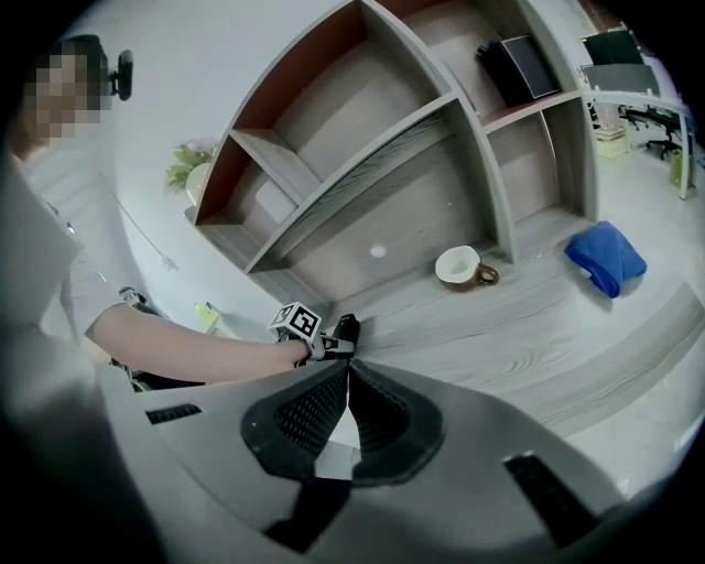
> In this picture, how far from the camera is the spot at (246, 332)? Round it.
134 cm
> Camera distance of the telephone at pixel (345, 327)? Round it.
44 cm
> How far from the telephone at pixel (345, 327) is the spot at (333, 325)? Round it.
16 cm
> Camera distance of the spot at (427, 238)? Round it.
43 cm
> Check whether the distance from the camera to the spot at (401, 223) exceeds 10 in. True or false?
True
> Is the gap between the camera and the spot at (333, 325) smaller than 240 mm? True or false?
False
